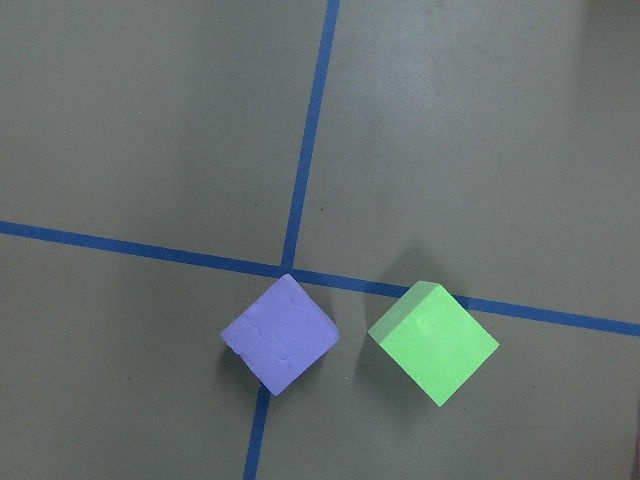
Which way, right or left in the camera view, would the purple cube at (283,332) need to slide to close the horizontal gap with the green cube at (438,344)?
Right
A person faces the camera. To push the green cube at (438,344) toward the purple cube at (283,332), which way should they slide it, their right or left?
Right
